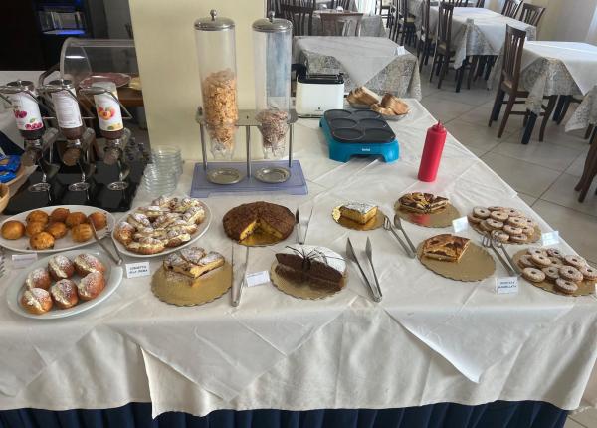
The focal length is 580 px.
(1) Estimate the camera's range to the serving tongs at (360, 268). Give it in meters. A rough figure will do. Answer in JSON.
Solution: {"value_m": 1.6}
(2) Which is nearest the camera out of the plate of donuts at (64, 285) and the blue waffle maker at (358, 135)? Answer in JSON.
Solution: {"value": "plate of donuts"}
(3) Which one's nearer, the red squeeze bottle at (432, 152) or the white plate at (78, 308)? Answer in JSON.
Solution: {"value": "white plate"}
